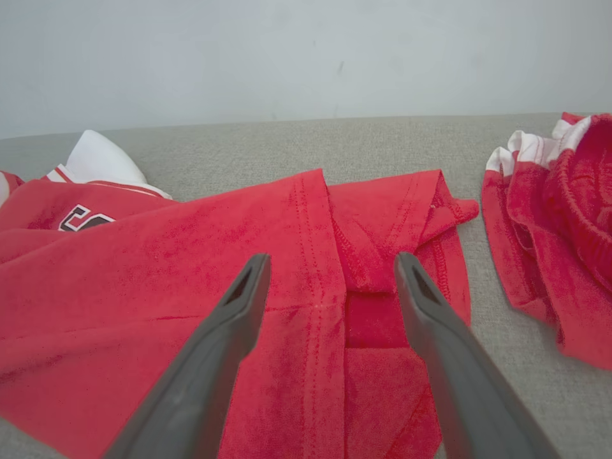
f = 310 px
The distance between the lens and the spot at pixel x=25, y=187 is 22.9 centimetres.
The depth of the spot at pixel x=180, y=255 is 16.5 centimetres.
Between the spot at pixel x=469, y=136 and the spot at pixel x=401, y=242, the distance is 15.9 centimetres.
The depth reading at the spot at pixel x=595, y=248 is 12.3 centimetres.
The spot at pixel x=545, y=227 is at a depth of 15.8 centimetres.
